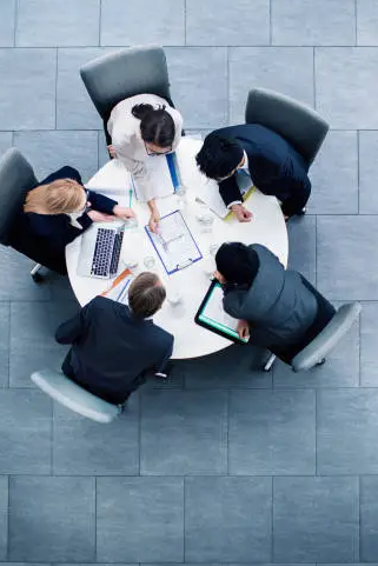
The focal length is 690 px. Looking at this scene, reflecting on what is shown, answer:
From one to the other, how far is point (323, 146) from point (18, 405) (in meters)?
2.17

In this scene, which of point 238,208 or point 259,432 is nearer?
point 238,208

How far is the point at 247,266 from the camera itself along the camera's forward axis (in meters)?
2.79

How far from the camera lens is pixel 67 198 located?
288 centimetres

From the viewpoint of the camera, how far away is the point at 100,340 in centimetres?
293

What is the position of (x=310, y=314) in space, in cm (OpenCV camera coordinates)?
(54, 14, 308)

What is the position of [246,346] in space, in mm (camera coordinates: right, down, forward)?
(310, 342, 3728)

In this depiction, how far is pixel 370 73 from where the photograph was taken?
382 centimetres

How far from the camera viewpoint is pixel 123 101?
3.17m

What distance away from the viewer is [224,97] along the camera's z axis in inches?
150

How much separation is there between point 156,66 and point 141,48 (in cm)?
11

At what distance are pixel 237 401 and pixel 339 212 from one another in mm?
1168

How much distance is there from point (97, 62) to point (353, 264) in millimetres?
1707

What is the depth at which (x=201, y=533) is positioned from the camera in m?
3.69

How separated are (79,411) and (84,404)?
0.04 metres

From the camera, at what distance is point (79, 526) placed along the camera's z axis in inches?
146

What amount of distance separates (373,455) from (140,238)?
5.82 ft

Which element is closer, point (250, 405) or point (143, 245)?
point (143, 245)

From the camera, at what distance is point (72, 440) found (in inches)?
146

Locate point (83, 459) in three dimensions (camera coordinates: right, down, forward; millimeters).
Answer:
(-567, 945, 3704)

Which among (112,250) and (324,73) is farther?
(324,73)
